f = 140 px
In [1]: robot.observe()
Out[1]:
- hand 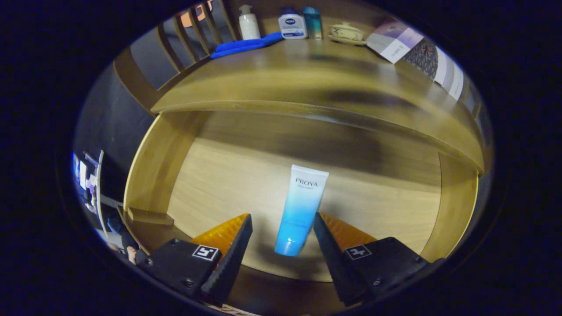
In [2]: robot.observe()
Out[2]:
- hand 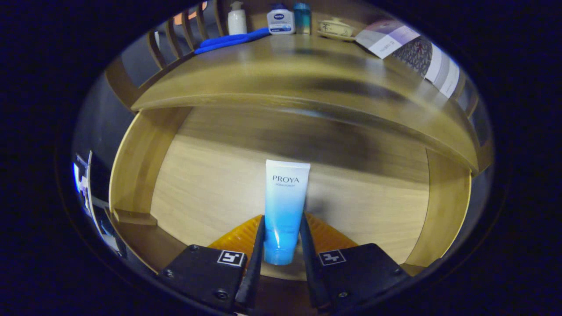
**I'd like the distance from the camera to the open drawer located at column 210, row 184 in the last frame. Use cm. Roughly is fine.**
18

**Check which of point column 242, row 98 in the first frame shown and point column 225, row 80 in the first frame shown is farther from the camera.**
point column 225, row 80 in the first frame shown

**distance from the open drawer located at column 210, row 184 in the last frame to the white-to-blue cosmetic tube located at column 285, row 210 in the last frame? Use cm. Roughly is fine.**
12

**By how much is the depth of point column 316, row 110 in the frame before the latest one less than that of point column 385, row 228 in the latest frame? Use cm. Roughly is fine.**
6

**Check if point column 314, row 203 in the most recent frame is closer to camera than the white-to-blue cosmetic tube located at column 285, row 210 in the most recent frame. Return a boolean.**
False

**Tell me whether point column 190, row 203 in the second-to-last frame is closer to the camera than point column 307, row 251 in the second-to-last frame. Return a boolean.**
False

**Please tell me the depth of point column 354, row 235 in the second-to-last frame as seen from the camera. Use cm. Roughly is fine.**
8

